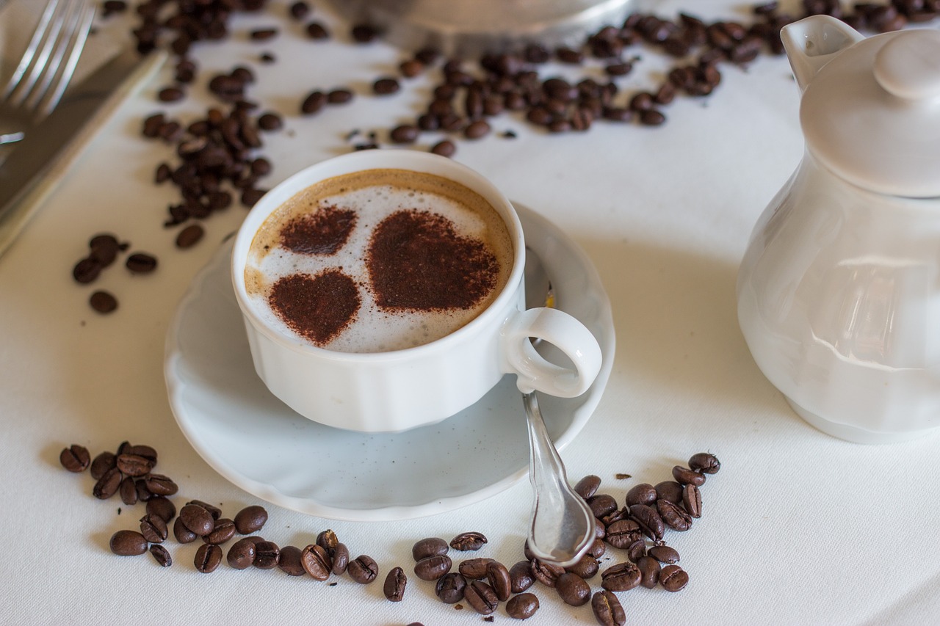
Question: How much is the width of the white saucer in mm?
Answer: 143

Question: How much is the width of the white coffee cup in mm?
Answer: 89

